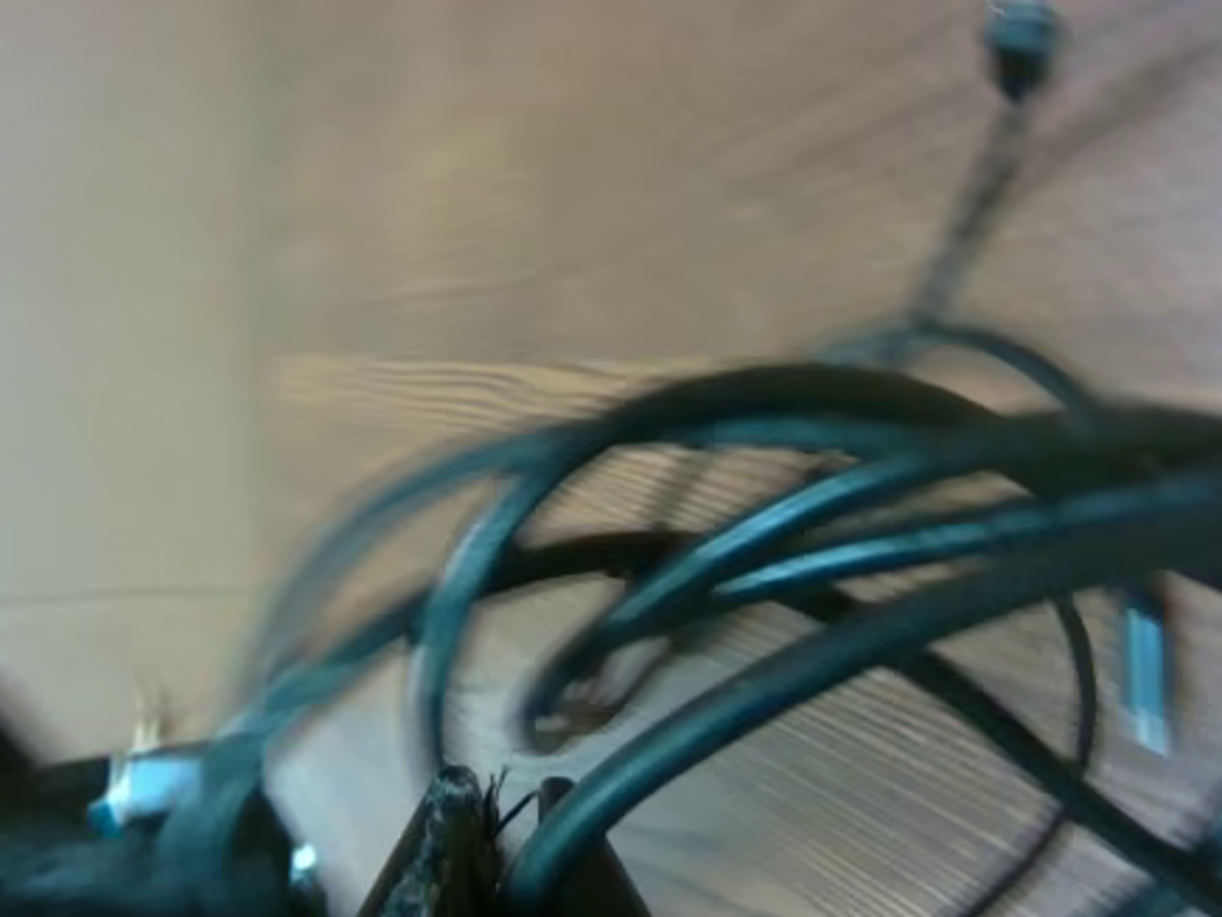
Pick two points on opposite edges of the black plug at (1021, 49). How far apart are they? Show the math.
True size ≈ 1.6 cm
Opposite edges: (987, 49), (1058, 49)
Size in pixels = 1058 - 987 = 71 px
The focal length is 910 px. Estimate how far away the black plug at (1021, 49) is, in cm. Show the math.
Depth = focal length * true size / size in pixels = 910 * 1.6 / 71 = 20.5 cm
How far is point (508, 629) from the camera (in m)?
0.437
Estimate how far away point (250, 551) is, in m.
0.855
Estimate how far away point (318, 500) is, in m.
0.709
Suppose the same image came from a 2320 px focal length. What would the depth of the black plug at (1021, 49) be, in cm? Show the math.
Depth = focal length * true size / size in pixels = 2320 * 1.6 / 71 = 52.3 cm
